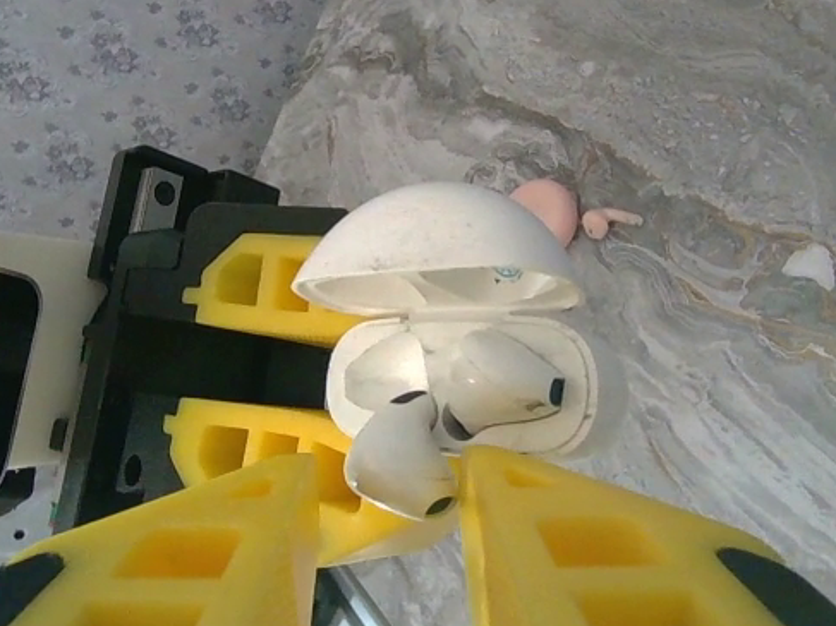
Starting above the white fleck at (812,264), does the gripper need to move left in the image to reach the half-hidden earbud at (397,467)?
yes
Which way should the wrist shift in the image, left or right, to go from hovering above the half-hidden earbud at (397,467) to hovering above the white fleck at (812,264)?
right
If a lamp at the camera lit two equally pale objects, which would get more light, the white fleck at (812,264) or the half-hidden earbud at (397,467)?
the half-hidden earbud
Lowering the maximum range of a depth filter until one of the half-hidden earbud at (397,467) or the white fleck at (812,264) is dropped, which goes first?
the white fleck
